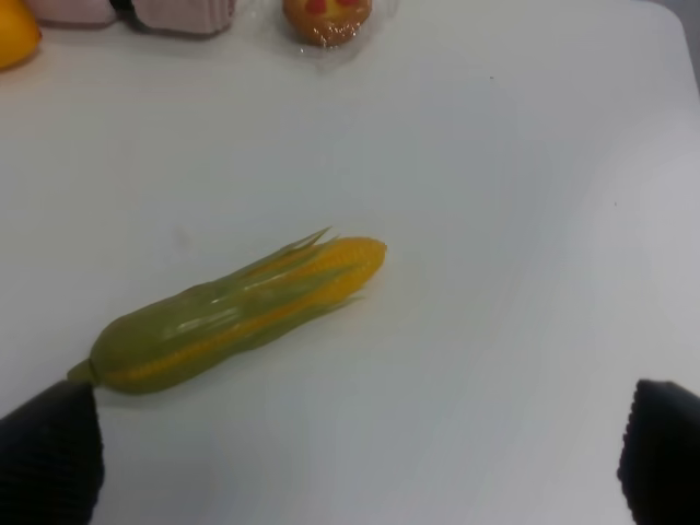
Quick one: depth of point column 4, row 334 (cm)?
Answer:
Point column 4, row 334 sits about 41 cm away.
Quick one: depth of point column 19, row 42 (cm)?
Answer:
Point column 19, row 42 sits about 50 cm away.
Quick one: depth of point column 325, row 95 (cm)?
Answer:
Point column 325, row 95 sits about 53 cm away.
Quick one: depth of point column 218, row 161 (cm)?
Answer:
Point column 218, row 161 sits about 49 cm away.
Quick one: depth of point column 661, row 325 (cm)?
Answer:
Point column 661, row 325 sits about 44 cm away.
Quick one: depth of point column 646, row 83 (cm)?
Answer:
Point column 646, row 83 sits about 55 cm away.
